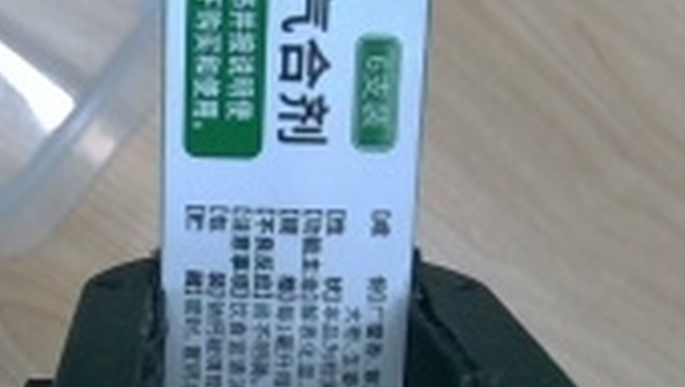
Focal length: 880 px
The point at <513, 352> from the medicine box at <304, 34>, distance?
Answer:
3.9 centimetres
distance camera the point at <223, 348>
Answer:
9.5 centimetres
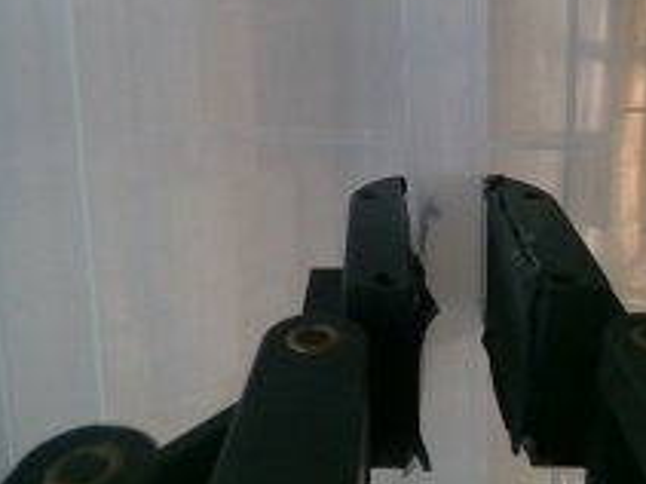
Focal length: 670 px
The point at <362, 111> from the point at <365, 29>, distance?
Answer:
2.3 centimetres
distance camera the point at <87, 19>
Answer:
22.7 centimetres
